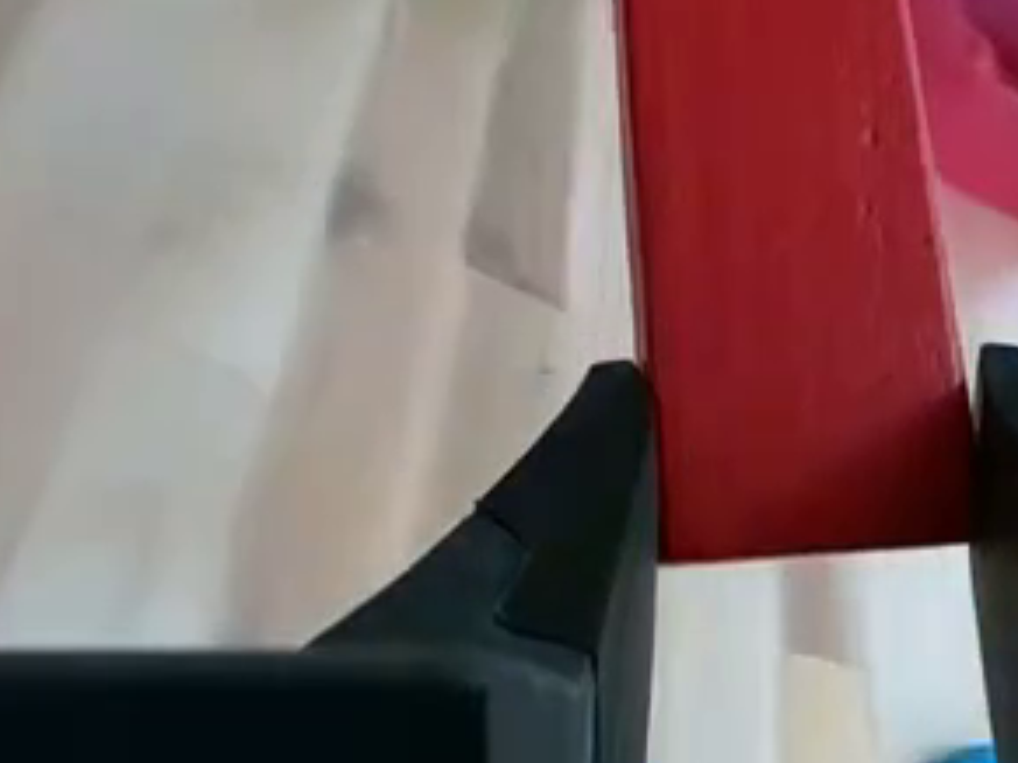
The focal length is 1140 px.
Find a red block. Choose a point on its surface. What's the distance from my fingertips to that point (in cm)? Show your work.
Where the fingertips would meet: at (759, 420), depth: about 10.9 cm
Red block: at (799, 341), depth: about 10.2 cm
Ahead = object depth - fingertip depth = 10.2 - 10.9 = -0.7 cm
Right of the fingertips: about 0.3 cm
Down from the fingertips: about -0.8 cm
Straight-line distance = sqrt(ahead^2 + right^2 + down^2) = sqrt((-0.7)^2 + 0.3^2 + (-0.8)^2) = 1.1 cm
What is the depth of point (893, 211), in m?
0.107
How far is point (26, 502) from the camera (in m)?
0.238
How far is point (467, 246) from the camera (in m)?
0.348
